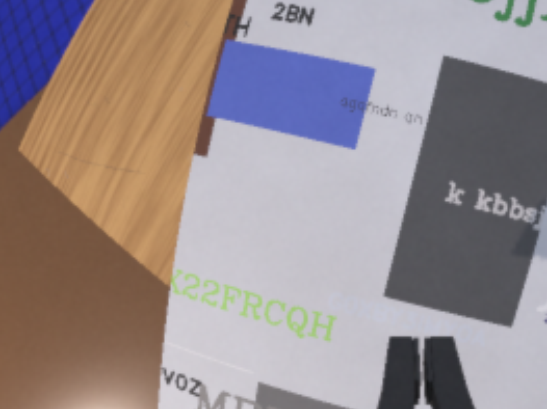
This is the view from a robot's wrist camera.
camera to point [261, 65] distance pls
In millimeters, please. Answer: 178 millimeters.
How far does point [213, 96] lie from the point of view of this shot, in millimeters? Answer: 184 millimeters.
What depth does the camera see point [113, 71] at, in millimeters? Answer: 197 millimeters.
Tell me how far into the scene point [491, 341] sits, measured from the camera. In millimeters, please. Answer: 160 millimeters.
